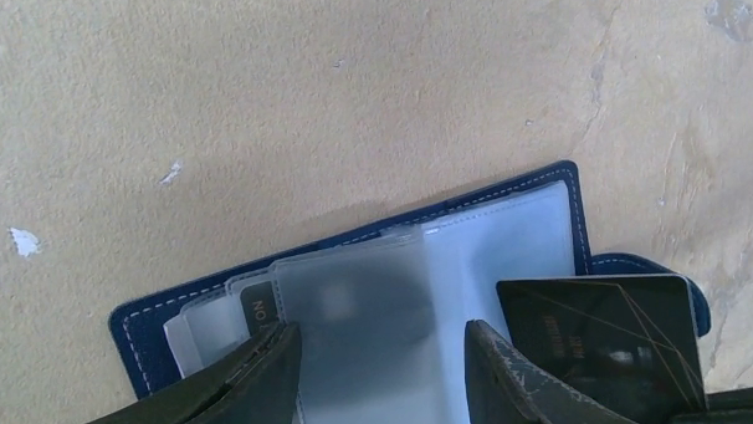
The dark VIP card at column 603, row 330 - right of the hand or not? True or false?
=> true
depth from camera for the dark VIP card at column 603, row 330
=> approx. 0.155 meters
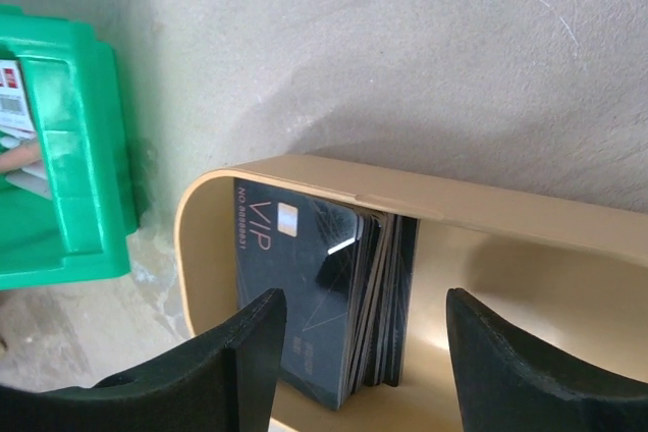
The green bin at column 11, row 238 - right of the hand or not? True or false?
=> false
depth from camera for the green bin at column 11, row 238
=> approx. 0.234 meters
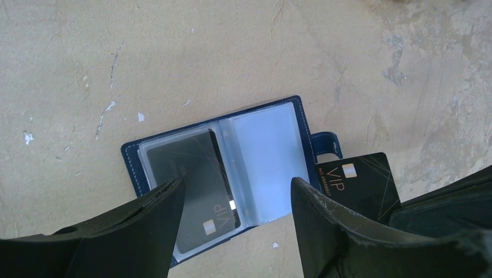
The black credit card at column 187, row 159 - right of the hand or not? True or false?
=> false
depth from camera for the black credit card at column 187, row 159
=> approx. 0.191 meters
